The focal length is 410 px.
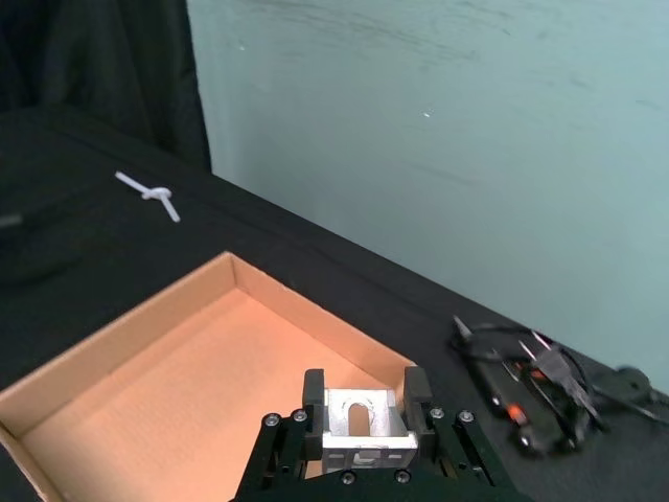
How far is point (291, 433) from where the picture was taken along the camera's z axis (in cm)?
13.1

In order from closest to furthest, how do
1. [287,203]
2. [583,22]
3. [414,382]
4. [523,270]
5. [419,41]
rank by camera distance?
[414,382], [583,22], [419,41], [523,270], [287,203]

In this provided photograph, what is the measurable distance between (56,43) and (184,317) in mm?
657

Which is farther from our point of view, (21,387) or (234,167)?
(234,167)

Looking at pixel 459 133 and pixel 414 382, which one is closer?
pixel 414 382

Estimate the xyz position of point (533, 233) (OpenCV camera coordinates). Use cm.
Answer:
(31.4, -2.9, 64.3)

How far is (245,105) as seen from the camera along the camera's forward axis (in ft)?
2.884

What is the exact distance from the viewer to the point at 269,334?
0.358 meters

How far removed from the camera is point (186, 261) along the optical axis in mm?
427

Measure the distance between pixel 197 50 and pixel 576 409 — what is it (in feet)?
3.048

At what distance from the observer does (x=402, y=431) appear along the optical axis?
5.81 inches

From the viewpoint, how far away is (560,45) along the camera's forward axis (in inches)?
19.73

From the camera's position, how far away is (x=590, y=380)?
29.7cm

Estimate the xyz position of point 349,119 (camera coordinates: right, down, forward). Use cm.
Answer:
(2.9, -23.7, 73.8)

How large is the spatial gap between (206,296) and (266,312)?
0.055 m

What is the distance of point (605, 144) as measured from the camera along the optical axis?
1.726 ft

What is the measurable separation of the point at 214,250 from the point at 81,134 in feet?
1.241
